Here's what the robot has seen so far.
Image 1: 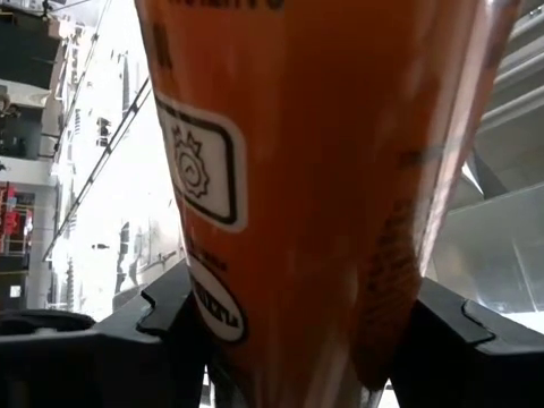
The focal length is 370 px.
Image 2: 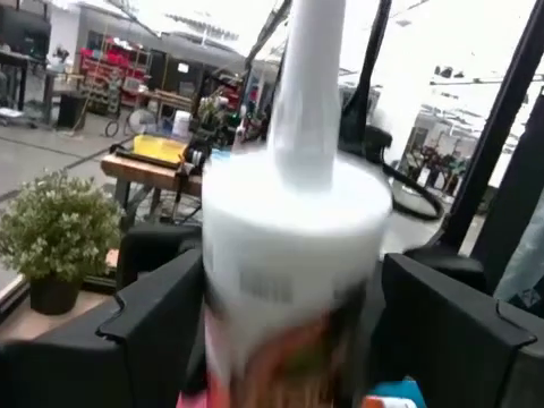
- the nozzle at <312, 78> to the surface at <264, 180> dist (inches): 1
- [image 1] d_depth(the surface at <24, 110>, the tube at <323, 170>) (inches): 176
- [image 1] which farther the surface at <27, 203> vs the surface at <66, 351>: surface at <27, 203>
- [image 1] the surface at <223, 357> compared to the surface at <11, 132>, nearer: surface at <223, 357>
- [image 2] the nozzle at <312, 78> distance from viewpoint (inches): 3
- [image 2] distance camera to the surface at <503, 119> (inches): 25
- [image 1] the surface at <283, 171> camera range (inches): 2
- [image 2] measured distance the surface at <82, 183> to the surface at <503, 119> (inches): 28
